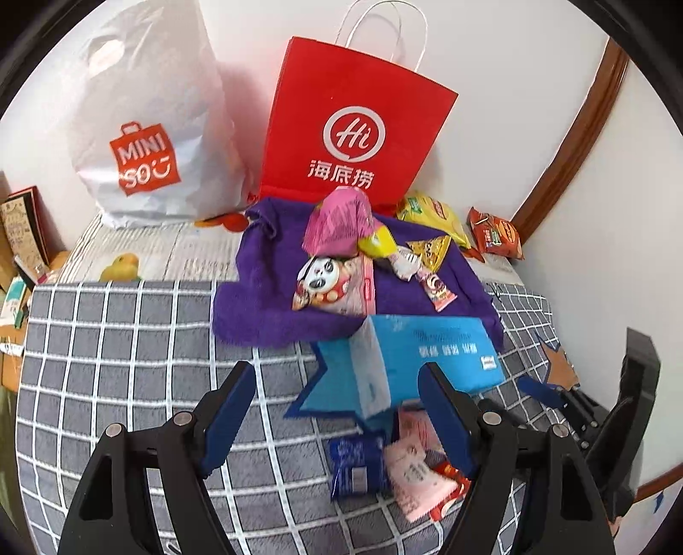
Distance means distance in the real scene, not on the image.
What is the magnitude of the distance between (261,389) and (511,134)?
66.4 centimetres

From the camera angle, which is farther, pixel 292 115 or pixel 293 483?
pixel 292 115

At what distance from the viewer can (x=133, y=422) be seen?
0.506 feet

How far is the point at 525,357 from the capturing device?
0.348m

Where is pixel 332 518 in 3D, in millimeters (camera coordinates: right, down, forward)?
(-3, 178, 155)

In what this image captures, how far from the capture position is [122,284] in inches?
8.41

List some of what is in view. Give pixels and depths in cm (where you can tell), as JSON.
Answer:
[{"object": "red paper bag", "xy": [354, 124], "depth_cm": 28.8}, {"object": "pink bag", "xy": [337, 222], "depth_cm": 24.5}, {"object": "purple towel", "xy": [265, 308], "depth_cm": 22.9}, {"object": "grey checked blanket", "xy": [106, 363]}, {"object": "panda packet", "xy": [328, 286], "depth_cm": 25.6}, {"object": "white plastic shopping bag", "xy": [144, 127], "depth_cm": 18.4}]

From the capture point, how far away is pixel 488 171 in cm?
48.7

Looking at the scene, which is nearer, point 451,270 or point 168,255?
point 168,255

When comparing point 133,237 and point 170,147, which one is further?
point 133,237

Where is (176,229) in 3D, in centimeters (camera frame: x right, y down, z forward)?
(-22.2, -9.4, 30.9)

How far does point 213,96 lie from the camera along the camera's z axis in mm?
207

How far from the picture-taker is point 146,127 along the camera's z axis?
0.602 feet

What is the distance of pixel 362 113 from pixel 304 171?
4.55 inches

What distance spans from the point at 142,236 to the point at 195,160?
13.3cm

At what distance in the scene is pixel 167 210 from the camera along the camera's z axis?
11.31 inches

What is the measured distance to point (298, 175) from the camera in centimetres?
34.0

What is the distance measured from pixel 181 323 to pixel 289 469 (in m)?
0.169
